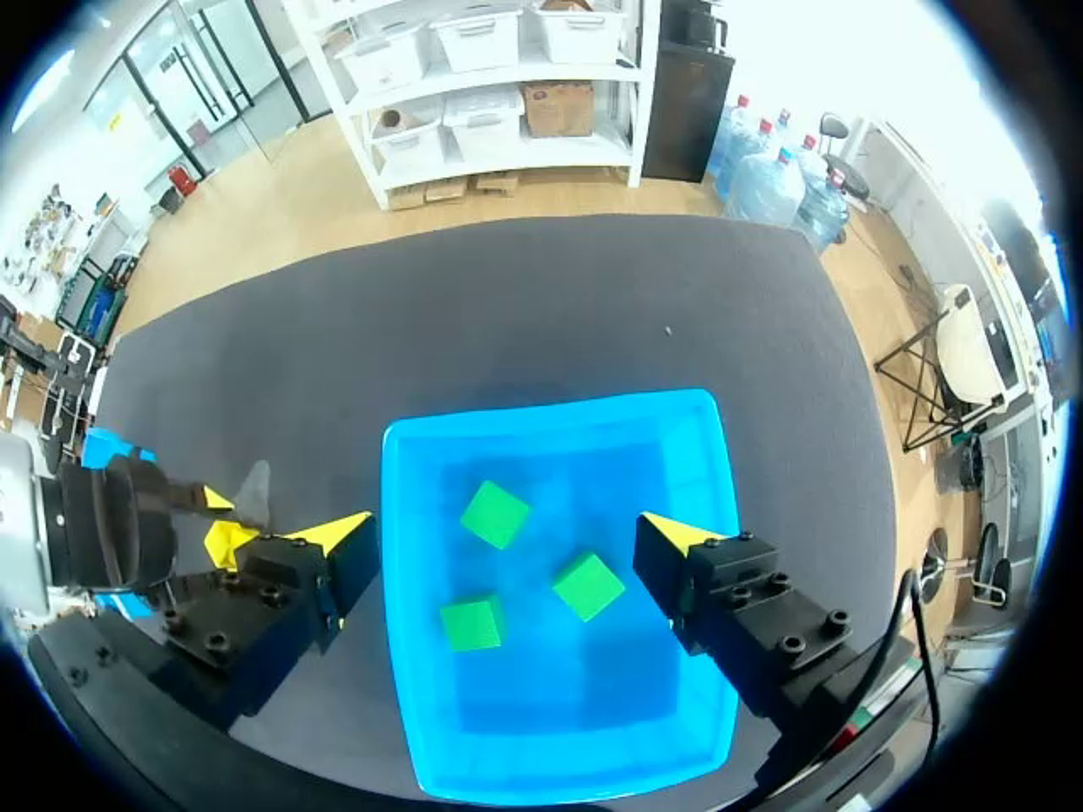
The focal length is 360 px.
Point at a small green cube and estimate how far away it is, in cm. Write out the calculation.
Location: (494, 516)
Endpoints: (471, 500), (518, 530)
Size in pixels = √((518 - 471)² + (530 - 500)²) = 56 px
Physical size ≈ 3.2 cm
Depth = focal length · physical size / size in pixels = 360 · 3.2 / 56 = 20.6 cm
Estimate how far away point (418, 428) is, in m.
0.170
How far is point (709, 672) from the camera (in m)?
0.127
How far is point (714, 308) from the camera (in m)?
0.258
